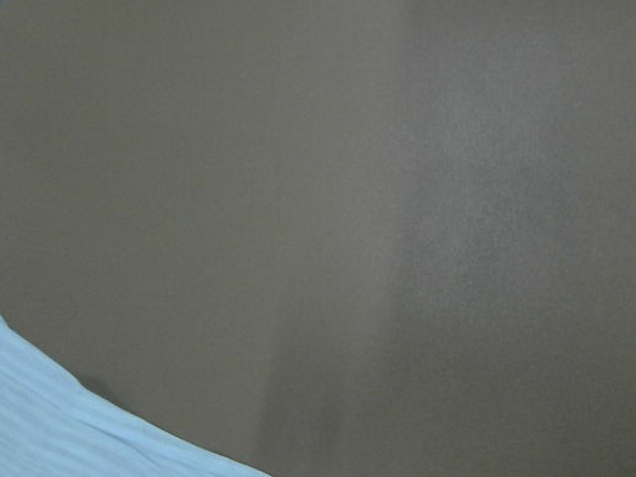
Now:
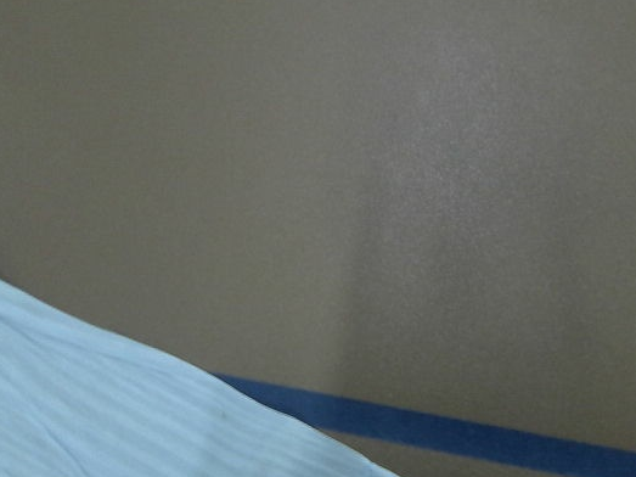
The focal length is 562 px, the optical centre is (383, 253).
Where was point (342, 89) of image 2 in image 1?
[387, 233]
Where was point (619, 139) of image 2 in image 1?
[622, 272]
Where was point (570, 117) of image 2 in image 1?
[580, 253]
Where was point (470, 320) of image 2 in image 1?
[501, 438]
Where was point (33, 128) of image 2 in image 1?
[139, 276]
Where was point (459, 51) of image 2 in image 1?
[483, 196]
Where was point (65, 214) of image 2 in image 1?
[170, 351]
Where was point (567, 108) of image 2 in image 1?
[577, 245]
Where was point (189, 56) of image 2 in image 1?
[260, 208]
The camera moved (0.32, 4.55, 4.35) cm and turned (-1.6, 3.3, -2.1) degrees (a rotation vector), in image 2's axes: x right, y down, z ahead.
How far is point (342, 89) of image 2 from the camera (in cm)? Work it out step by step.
In image 1: (387, 233)
Lens distortion: small
Without the rotation = (387, 233) rotated by (1.6, -3.3, 2.1) degrees = (356, 217)
Shift in y = 217 − 89 = 128 px
Pixels from centre = 217 − 253 = -36 px
Depth = (focal length × move down − pixels from centre × move ahead) ÷ shift = (562 × 4.55 − (-36) × 4.35) ÷ 128 = (2557.1 − (-156.6)) ÷ 128 = 2713.7 ÷ 128 = 21.2 cm
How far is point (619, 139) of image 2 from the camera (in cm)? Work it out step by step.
In image 1: (622, 272)
Lens distortion: small
Without the rotation = (622, 272) rotated by (1.6, -3.3, 2.1) degrees = (584, 264)
Shift in y = 264 − 139 = 125 px
Pixels from centre = 264 − 253 = 11 px
Depth = (focal length × move down − pixels from centre × move ahead) ÷ shift = (562 × 4.55 − 11 × 4.35) ÷ 125 = (2557.1 − 47.85) ÷ 125 = 2509.25 ÷ 125 = 20.1 cm
